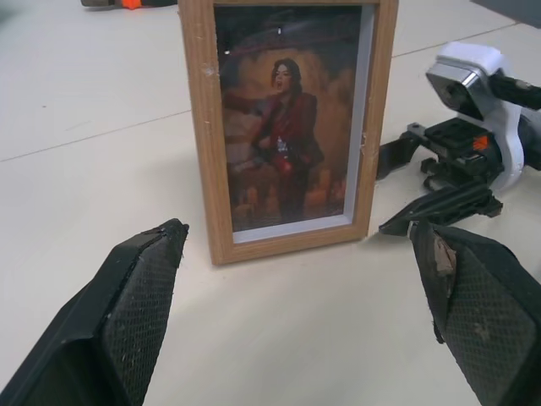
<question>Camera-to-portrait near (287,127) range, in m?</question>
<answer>0.203</answer>
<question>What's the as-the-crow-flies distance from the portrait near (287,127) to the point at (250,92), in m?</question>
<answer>0.031</answer>
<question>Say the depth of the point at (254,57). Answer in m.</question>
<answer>0.179</answer>
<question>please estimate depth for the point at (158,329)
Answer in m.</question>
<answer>0.080</answer>
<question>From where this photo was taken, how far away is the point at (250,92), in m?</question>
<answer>0.188</answer>
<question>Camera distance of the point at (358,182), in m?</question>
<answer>0.226</answer>
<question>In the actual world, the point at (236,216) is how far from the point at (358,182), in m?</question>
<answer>0.086</answer>
